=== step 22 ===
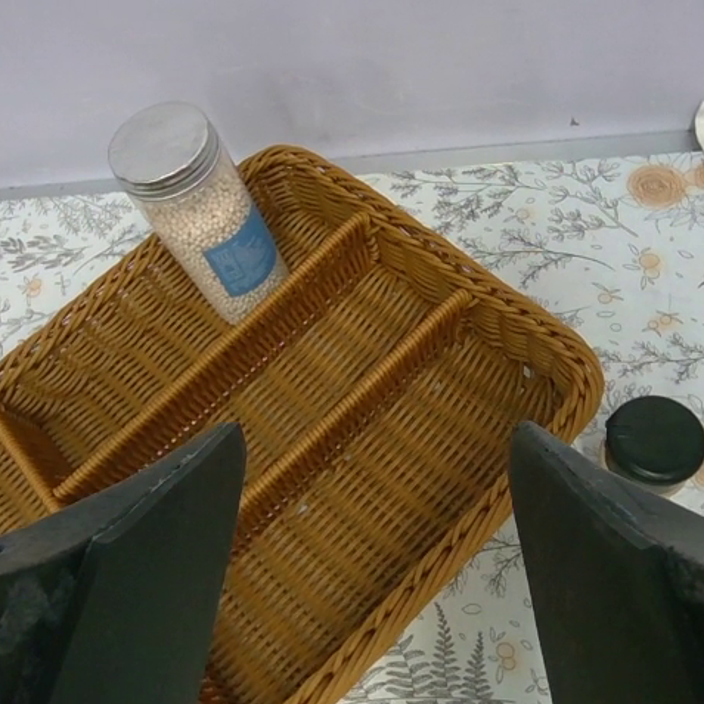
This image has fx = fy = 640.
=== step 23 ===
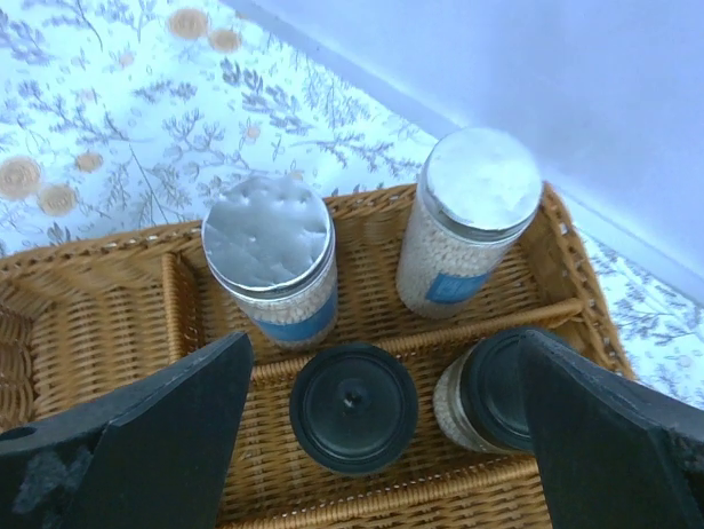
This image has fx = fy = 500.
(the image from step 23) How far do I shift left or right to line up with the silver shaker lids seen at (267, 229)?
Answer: left: 0.050 m
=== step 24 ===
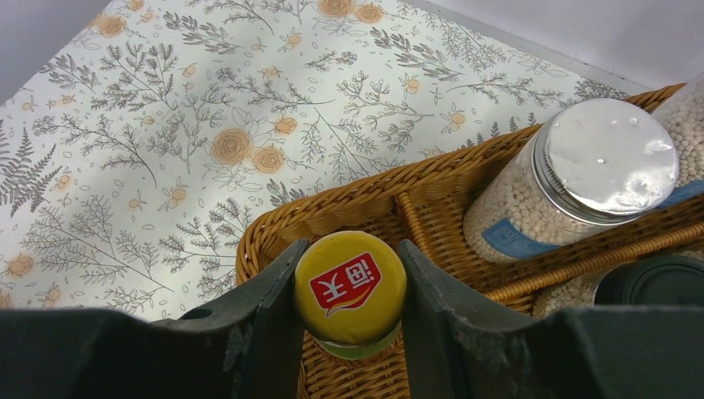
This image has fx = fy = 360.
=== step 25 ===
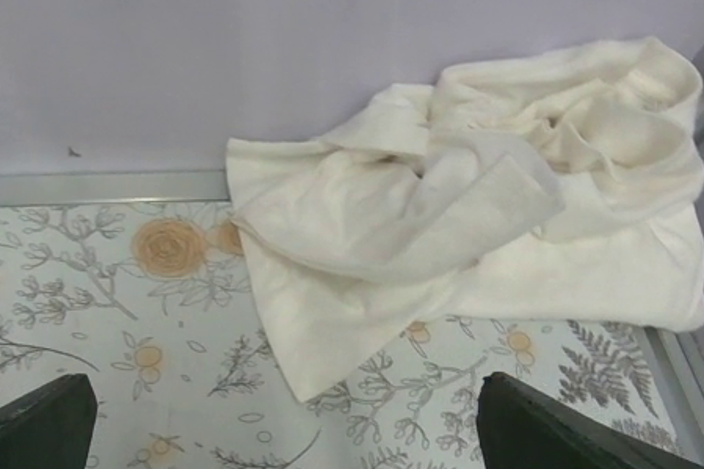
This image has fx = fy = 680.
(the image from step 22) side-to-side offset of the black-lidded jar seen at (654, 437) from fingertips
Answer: right: 0.121 m
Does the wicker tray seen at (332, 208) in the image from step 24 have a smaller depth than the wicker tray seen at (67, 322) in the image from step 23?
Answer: yes
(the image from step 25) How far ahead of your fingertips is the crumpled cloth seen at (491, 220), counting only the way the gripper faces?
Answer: approximately 0.126 m
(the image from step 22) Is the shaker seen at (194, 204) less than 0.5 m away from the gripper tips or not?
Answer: yes
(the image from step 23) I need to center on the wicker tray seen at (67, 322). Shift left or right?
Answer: left
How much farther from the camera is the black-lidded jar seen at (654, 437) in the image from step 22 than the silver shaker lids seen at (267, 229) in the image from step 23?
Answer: 0.059 m
